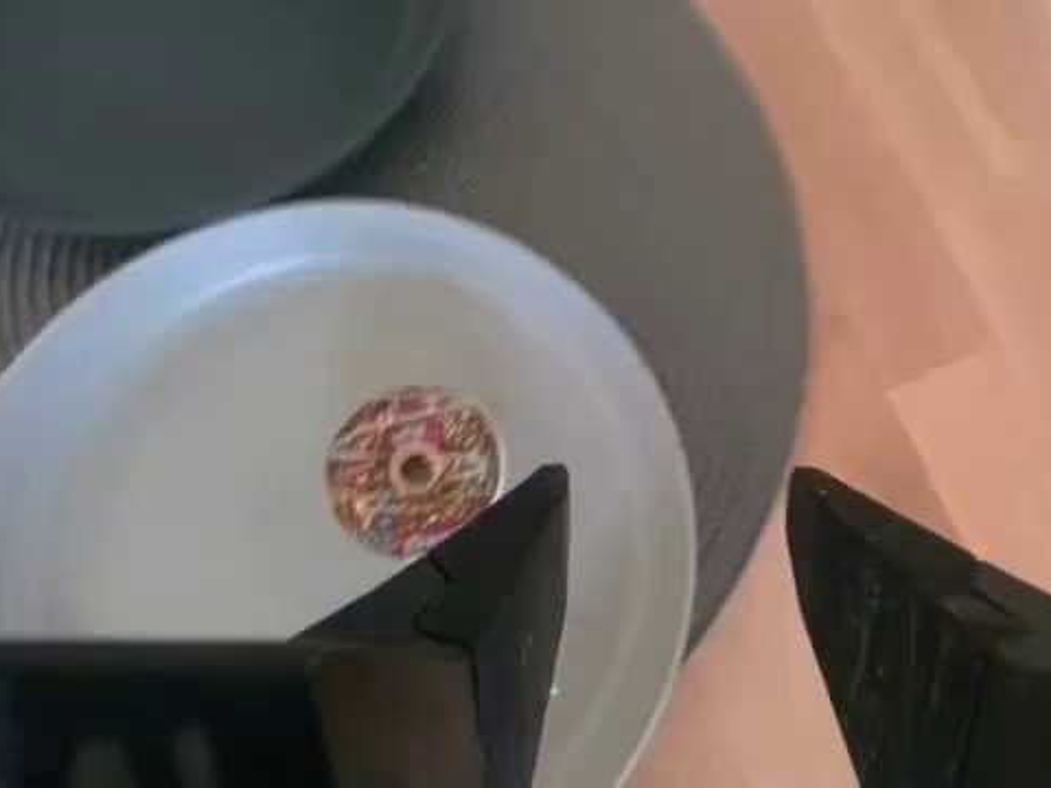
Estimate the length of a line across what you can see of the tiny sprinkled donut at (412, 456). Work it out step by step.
Physical size ≈ 4.7 cm
Opposite edges: (338, 516), (487, 417)
Apparent size = √((487 - 338)² + (516 - 417)²) = 179 px
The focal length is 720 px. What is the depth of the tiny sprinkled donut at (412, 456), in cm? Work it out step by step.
Depth = focal length × physical size / apparent size = 720 × 4.7 / 179 = 18.9 cm
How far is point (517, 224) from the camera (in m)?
0.238
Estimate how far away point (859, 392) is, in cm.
23.1
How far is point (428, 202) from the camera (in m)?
0.237
